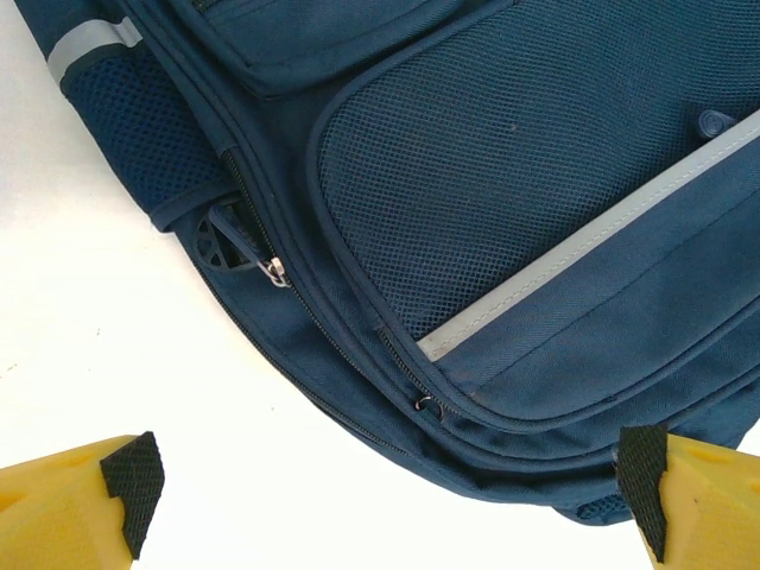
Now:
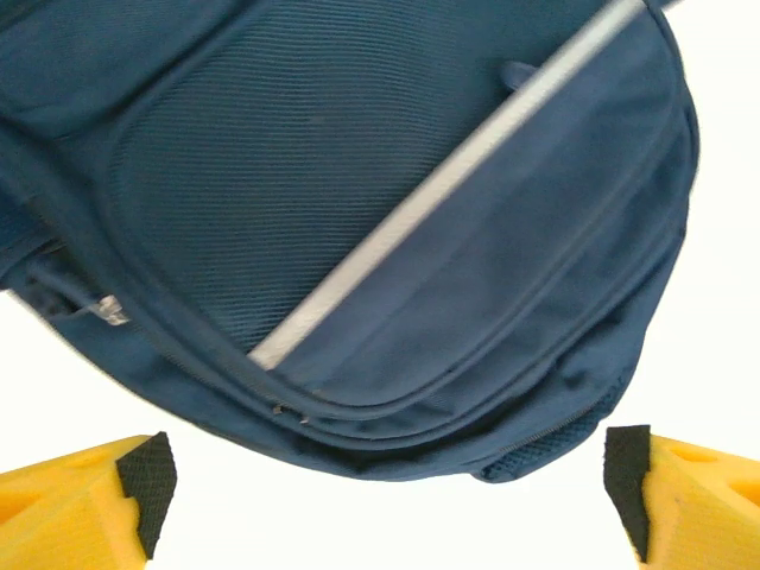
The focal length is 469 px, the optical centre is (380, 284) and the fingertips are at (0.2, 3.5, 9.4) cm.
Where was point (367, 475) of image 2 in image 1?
[483, 492]
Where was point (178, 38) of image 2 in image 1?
[403, 27]
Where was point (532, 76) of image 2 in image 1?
[730, 128]
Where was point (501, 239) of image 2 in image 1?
[675, 279]
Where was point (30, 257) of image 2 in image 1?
[209, 204]
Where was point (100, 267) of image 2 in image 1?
[280, 228]
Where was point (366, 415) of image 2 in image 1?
[513, 428]
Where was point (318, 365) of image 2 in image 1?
[479, 367]
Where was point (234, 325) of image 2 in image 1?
[403, 310]
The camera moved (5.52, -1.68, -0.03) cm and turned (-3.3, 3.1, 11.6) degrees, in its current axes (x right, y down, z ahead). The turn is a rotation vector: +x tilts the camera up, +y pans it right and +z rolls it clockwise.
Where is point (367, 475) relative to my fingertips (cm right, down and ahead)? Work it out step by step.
In image 1: (483, 492)
Lens distortion: small
Corrected for the turn = (483, 492) rotated by (3.3, -3.1, -11.6) degrees = (490, 437)
Parallax in x = 490 - 367 = 123 px
Pixels from centre = 490 - 380 = 110 px
Depth = (focal length * move right - pixels from centre * move ahead) / parallax = (469 * 5.52 - 110 * (-0.03)) / 123 = (2588.88 - (-3.3)) / 123 = 2592.18 / 123 = 21.1 cm
Right of the camera = (x - centre x) * depth / focal length = (367 - 380) * 21.1 / 469 = -0.6 cm
Down from the camera = (y - centre y) * depth / focal length = (475 - 284) * 21.1 / 469 = 8.6 cm
From the fingertips = (right, down, depth) - fingertips = (-0.6, 8.6, 21.1) - (0.2, 3.5, 9.4) = (-0.8, 5.1, 11.7) cm
Between the fingers? no
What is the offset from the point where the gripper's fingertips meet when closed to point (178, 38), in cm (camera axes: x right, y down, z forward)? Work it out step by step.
In image 1: (403, 27)
Lens distortion: small
Corrected for the turn = (403, 27) rotated by (3.3, -3.1, -11.6) degrees = (321, -6)
Parallax in x = 321 - 178 = 143 px
Pixels from centre = 321 - 380 = -59 px
Depth = (focal length * move right - pixels from centre * move ahead) / parallax = (469 * 5.52 - (-59) * (-0.03)) / 143 = (2588.88 - 1.77) / 143 = 2587.11 / 143 = 18.1 cm
Right of the camera = (x - centre x) * depth / focal length = (178 - 380) * 18.1 / 469 = -7.8 cm
Down from the camera = (y - centre y) * depth / focal length = (38 - 284) * 18.1 / 469 = -9.5 cm
From the fingertips = (right, down, depth) - fingertips = (-7.8, -9.5, 18.1) - (0.2, 3.5, 9.4) = (-8.0, -13.0, 8.7) cm
Between the fingers? no
